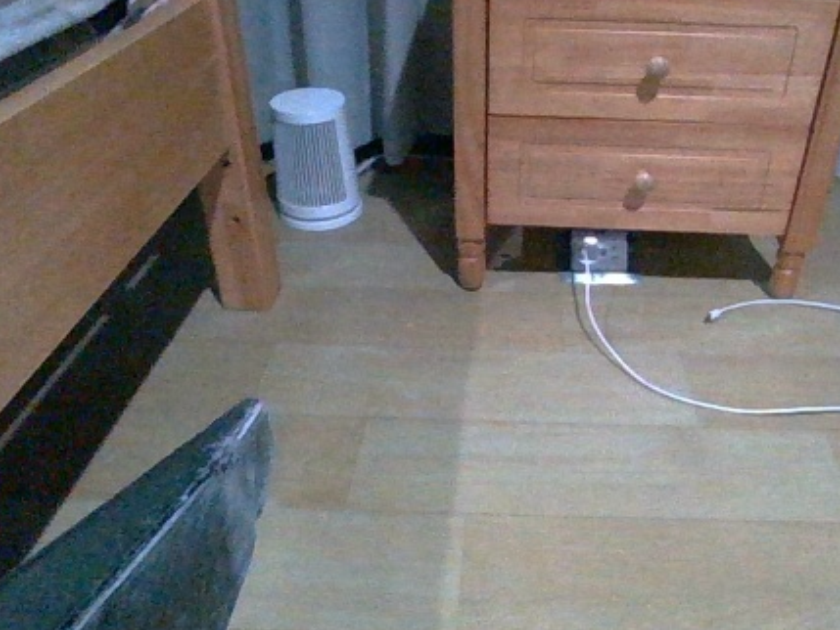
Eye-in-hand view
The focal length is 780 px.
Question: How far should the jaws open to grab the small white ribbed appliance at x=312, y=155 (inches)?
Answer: 4.5 in

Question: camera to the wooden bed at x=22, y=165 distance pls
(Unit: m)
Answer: 0.508 m

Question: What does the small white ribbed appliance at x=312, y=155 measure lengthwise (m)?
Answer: 0.208 m

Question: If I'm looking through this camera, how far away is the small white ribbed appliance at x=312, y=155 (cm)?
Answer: 112.5 cm

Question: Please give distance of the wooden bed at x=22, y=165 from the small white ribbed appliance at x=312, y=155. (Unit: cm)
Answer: 62.5 cm

